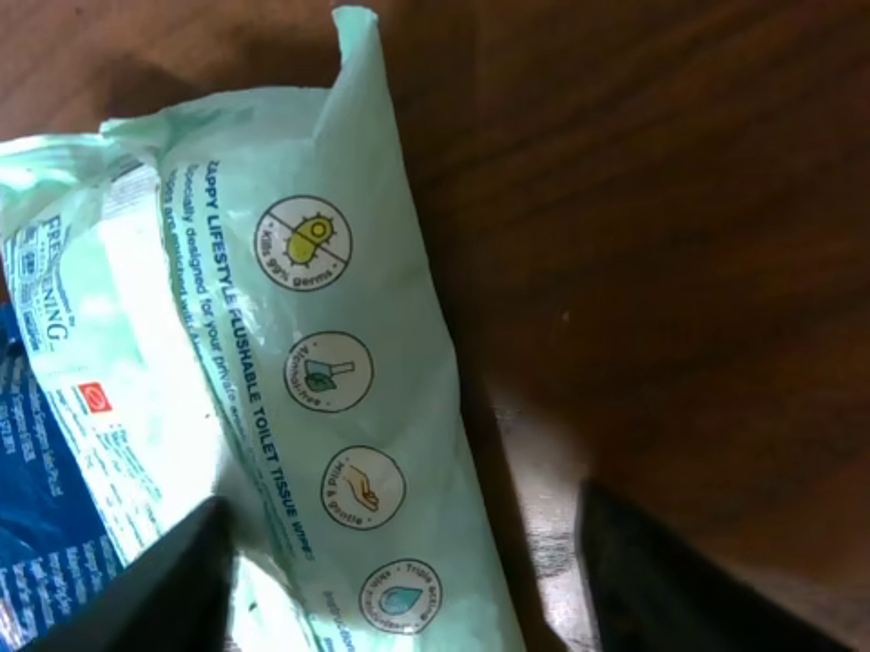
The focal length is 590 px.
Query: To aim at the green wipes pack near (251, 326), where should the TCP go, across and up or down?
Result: left 19 mm and up 37 mm
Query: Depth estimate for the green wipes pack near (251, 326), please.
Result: 81 mm
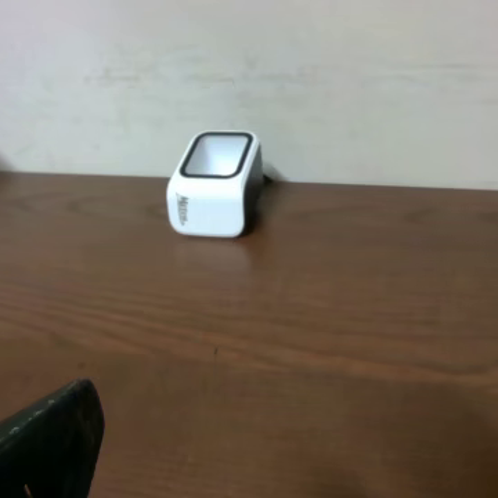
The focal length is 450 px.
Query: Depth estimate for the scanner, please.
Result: 476 mm
